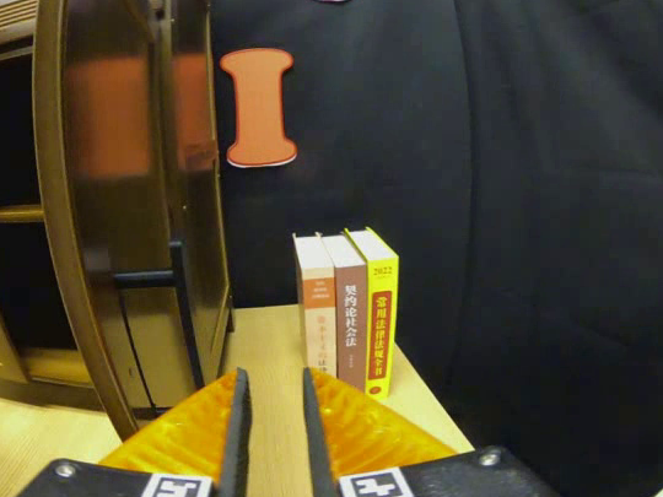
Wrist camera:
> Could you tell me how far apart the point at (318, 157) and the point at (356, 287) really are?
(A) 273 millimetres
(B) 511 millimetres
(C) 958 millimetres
(B) 511 millimetres
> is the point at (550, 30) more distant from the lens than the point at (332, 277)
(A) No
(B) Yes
(B) Yes
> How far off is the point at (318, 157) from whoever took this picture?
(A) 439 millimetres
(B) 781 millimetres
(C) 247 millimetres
(B) 781 millimetres
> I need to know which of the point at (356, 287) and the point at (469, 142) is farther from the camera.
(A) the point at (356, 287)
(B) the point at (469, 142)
(B) the point at (469, 142)
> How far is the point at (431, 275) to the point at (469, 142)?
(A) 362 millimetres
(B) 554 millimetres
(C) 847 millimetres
(A) 362 millimetres
